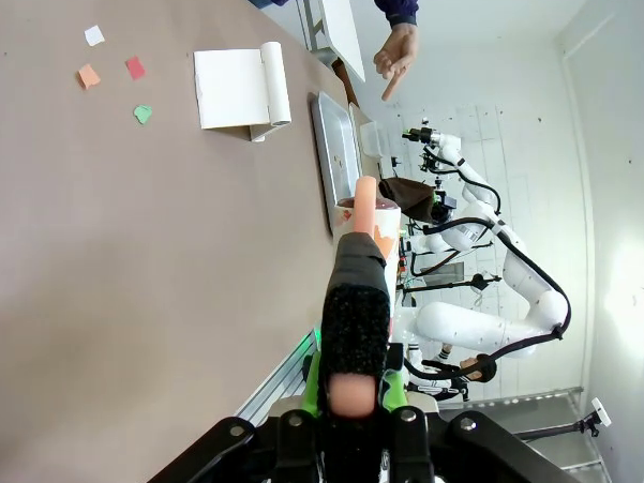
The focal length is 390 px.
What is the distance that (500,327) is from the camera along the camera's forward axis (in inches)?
38.12

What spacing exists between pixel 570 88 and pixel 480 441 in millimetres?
4385

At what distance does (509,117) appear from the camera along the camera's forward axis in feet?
11.521

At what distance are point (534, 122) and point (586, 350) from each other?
99.36 inches

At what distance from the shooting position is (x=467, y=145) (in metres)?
3.696

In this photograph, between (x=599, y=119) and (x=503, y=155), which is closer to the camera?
(x=599, y=119)

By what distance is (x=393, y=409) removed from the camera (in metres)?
0.103

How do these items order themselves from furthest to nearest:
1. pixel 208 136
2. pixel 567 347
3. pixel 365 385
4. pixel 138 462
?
pixel 567 347 → pixel 208 136 → pixel 138 462 → pixel 365 385

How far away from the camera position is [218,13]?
48.1cm

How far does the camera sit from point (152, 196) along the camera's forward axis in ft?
1.131

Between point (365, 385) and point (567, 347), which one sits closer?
point (365, 385)

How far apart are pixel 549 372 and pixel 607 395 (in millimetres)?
816

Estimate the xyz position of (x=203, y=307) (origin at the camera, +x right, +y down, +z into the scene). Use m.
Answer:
(-0.129, 0.072, 0.404)

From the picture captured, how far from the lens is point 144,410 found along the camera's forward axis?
0.960ft

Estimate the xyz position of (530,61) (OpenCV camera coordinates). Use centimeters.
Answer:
(216.9, -188.2, 334.6)

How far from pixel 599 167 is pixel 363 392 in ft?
13.269

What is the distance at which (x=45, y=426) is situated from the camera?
196 millimetres

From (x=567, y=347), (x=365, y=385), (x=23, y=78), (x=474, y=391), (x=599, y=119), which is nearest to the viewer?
(x=365, y=385)

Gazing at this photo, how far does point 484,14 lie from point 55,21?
3.866 meters

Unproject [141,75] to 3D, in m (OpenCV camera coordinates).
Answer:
(-0.179, -0.166, 0.336)

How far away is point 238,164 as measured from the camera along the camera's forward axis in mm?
512

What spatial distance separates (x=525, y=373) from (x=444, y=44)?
12.061 ft

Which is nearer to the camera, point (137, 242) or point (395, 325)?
point (137, 242)
